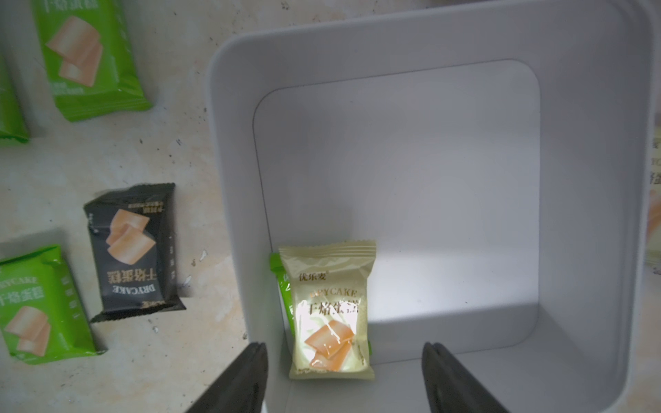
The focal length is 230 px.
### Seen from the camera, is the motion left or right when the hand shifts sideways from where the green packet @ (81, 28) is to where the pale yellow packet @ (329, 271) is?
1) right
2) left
1

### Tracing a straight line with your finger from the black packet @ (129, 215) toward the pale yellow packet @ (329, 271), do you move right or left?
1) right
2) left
1

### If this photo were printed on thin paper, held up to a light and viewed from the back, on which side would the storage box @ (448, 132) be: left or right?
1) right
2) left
2

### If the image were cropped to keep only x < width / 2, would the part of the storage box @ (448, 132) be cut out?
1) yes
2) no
1

